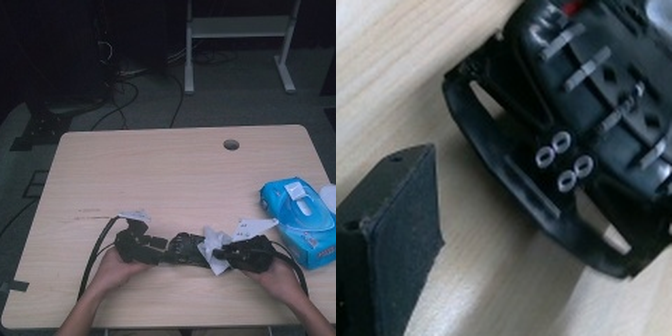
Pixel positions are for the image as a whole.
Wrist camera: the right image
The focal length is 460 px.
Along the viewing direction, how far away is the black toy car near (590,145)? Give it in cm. 9.0
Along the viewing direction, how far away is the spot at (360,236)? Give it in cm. 6.3
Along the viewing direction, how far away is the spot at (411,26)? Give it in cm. 13.9
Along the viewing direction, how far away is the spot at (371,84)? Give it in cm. 12.5
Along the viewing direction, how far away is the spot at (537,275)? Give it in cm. 12.3
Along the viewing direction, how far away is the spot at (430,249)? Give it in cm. 8.9
